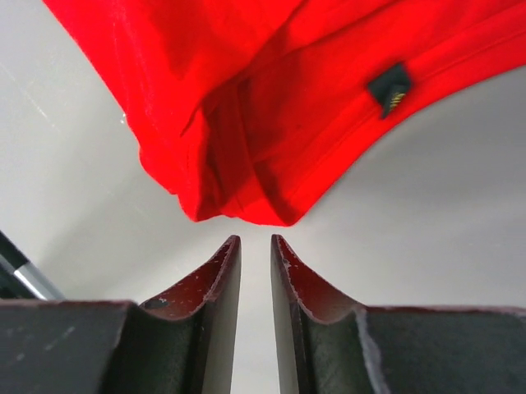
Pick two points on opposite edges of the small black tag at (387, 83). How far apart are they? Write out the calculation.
Actual size ≈ 1.4 cm
Edge pixels: (381, 74), (400, 102)
Size in the image = √((400 − 381)² + (102 − 74)²) = 34 px
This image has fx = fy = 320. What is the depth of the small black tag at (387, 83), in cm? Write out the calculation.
Depth = focal length × actual size ÷ size in the image = 320 × 1.4 ÷ 34 = 13.2 cm
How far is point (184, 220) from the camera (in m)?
0.222
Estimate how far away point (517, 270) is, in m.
0.154
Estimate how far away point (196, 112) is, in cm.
12.1
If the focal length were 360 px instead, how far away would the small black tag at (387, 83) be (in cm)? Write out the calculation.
Depth = focal length × actual size ÷ size in the image = 360 × 1.4 ÷ 34 = 14.8 cm
